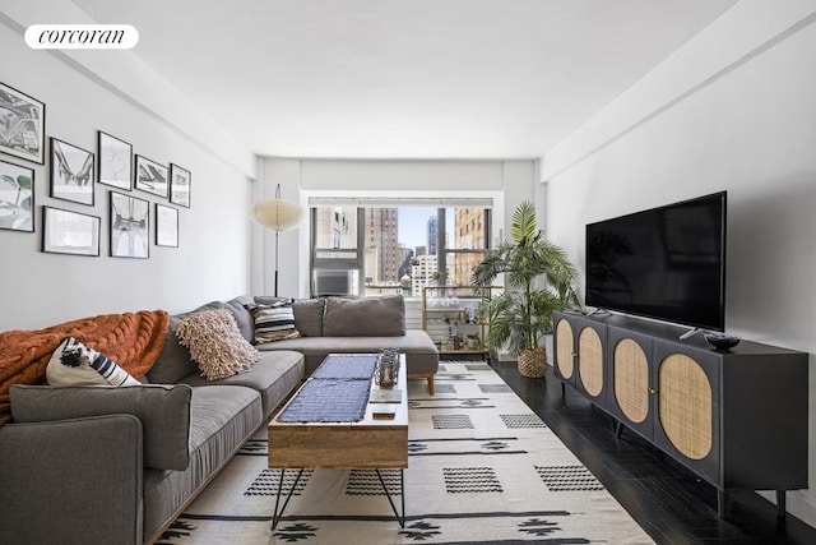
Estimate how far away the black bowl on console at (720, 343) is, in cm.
191.3
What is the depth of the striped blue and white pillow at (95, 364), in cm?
172.9
